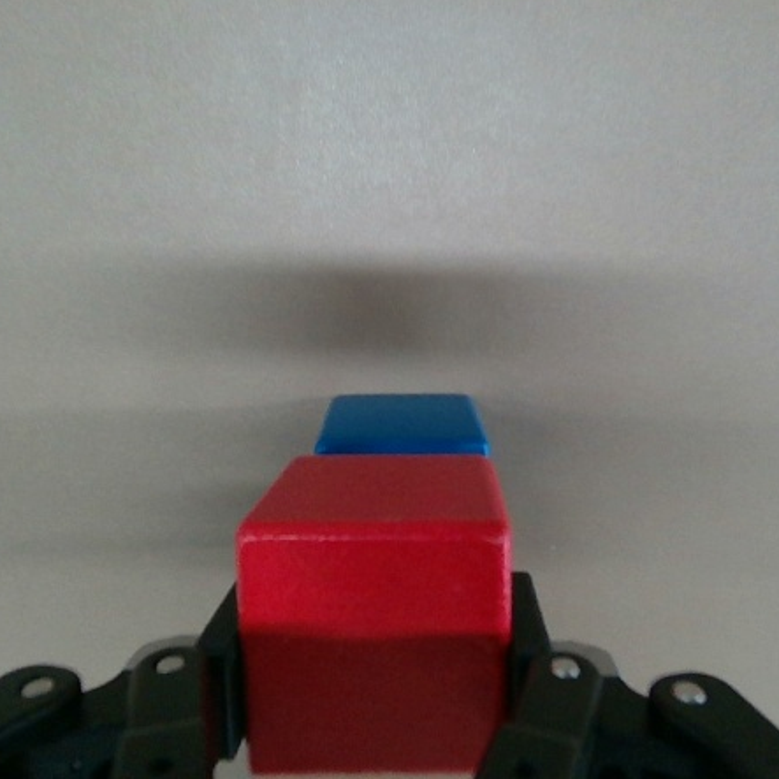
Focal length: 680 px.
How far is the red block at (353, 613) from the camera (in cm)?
12.9
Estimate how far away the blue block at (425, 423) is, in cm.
20.4
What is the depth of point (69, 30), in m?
0.21
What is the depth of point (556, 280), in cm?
23.0
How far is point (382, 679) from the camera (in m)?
0.13
